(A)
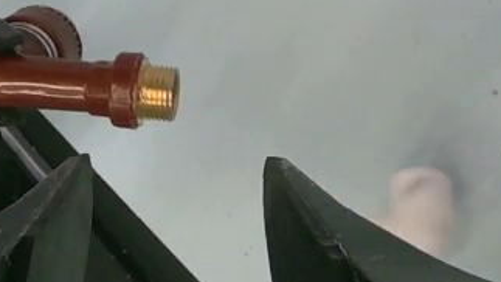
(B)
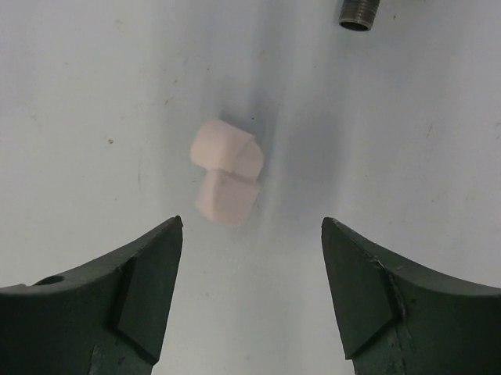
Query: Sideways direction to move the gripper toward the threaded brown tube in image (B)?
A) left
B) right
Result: B)
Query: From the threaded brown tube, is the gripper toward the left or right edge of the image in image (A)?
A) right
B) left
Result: A)
